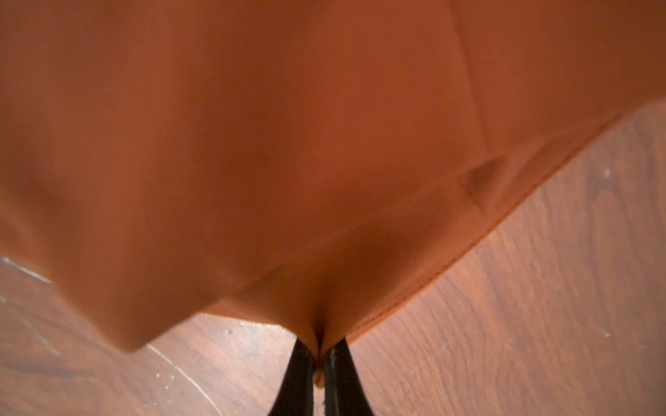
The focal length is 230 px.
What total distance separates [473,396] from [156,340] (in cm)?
15.4

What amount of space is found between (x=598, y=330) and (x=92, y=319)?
21.8 centimetres

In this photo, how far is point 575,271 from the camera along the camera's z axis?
0.095 m

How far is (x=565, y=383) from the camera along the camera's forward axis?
120 mm

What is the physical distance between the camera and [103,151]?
0.075 metres

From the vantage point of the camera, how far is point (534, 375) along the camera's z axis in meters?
0.116

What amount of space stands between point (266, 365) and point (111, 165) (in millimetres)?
94

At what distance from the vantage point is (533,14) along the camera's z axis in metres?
0.067

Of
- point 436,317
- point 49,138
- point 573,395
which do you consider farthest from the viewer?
point 573,395

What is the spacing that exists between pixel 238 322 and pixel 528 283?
0.120 metres

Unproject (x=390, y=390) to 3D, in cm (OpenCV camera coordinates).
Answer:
(3.2, 8.5, 11.5)

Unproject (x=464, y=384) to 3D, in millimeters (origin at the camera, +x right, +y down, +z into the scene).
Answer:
(70, 83, 116)

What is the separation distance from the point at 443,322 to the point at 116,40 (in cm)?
14.9

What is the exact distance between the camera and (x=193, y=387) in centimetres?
10.8

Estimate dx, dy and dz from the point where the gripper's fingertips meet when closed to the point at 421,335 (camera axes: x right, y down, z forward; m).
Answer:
(0.042, 0.003, 0.008)

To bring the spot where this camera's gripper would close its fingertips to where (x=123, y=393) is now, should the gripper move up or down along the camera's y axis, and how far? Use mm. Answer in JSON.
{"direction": "down", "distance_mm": 30}

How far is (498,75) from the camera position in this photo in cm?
7.2

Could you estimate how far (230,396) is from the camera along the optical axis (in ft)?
0.363

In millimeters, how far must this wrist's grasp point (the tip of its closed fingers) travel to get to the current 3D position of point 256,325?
29

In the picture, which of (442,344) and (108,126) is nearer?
(108,126)

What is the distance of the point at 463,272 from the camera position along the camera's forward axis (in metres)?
0.092

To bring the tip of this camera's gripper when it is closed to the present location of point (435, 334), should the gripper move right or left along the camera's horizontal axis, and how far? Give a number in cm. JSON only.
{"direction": "right", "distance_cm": 4.8}

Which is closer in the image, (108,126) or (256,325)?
(108,126)

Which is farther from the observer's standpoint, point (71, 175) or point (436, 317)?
point (436, 317)

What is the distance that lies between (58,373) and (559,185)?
0.213 m

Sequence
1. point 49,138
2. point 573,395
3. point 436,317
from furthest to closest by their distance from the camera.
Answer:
1. point 573,395
2. point 436,317
3. point 49,138

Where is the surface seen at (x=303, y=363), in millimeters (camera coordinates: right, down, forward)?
(-7, 45, 72)
